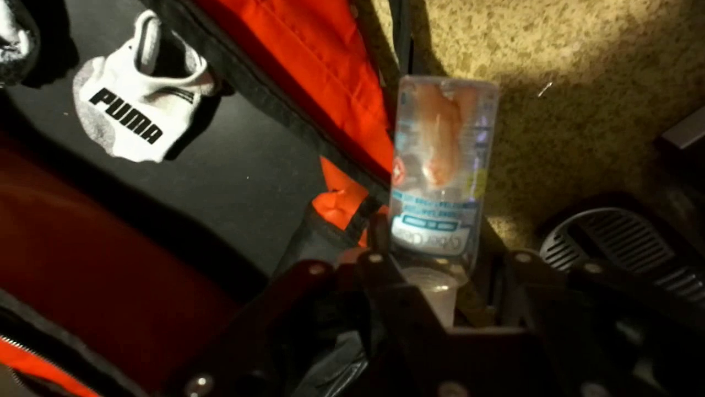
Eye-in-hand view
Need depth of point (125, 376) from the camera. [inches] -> 9.7 in
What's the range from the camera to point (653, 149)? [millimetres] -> 321 mm
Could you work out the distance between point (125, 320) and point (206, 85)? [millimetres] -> 185 mm
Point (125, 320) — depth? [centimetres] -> 30.3 cm
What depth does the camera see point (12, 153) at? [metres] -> 0.357 m
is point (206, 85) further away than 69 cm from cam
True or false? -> false
